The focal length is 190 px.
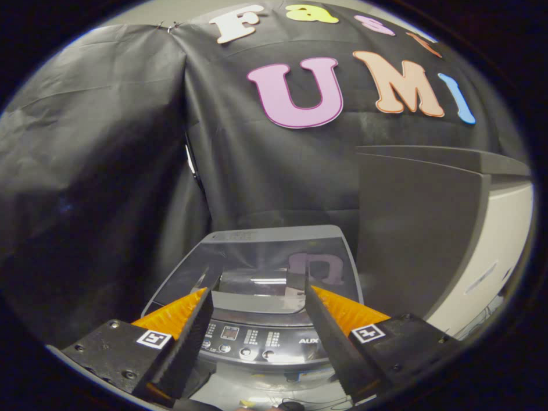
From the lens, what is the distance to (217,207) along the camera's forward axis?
43.7 centimetres

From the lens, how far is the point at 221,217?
44.1cm

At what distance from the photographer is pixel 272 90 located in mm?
344

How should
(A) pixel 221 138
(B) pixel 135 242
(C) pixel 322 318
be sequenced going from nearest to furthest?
(C) pixel 322 318 < (B) pixel 135 242 < (A) pixel 221 138

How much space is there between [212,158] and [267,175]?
0.13 metres

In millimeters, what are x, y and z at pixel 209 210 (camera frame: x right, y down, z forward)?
(-158, 12, 449)

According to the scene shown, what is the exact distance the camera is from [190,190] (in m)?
0.43

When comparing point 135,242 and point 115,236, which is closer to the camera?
point 115,236

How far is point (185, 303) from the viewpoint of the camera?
0.344ft

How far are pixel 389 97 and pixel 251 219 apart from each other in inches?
18.29

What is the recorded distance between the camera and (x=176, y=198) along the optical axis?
418 mm

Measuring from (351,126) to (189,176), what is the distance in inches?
15.69

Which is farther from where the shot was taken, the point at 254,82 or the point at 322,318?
the point at 254,82

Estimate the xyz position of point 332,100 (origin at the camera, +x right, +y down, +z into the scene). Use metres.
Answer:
(0.129, -0.256, 0.332)

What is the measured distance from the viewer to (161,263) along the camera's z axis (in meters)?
0.37

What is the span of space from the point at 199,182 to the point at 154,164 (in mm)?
125

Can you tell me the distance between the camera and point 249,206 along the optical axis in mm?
429
